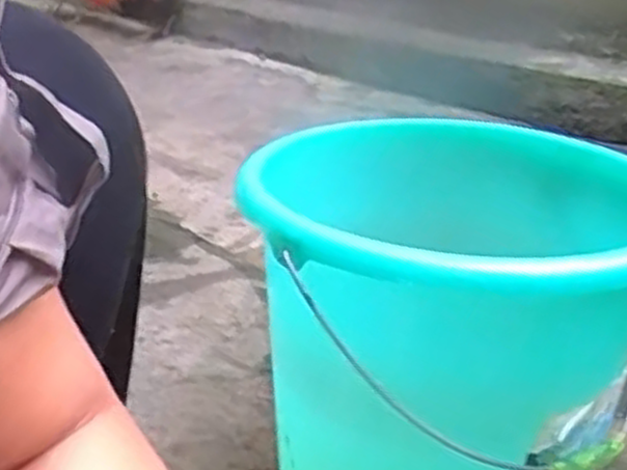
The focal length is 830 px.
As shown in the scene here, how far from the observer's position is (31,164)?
274 mm

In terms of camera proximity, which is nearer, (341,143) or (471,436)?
(471,436)

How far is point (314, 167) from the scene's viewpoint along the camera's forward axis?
844 millimetres

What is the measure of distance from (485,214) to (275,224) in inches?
11.44

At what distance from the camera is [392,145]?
2.720 feet

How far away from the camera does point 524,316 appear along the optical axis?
1.675 feet

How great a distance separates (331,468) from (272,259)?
7.01 inches

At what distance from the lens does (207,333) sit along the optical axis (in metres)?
1.086

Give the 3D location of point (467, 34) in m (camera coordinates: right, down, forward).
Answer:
(0.472, -0.614, 2.584)

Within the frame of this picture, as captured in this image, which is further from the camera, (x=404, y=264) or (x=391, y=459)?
(x=391, y=459)

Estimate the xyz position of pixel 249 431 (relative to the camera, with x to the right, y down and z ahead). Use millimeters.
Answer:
(-68, 210, 882)

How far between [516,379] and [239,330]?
0.596 metres

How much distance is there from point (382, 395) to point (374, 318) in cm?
5.9

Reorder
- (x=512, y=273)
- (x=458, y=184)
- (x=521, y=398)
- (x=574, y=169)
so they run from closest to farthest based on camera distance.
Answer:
(x=512, y=273), (x=521, y=398), (x=574, y=169), (x=458, y=184)

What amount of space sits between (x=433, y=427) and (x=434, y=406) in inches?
0.57

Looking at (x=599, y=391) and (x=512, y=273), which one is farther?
(x=599, y=391)

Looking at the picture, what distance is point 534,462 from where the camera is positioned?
0.589 metres

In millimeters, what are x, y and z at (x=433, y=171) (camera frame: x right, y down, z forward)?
(116, -61, 814)

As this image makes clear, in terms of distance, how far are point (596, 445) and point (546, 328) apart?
0.513 ft

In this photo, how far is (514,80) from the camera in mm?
2117

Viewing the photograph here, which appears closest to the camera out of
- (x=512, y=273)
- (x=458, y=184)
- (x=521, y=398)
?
(x=512, y=273)

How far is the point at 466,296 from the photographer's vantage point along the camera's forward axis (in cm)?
50.3

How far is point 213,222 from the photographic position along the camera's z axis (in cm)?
169.6
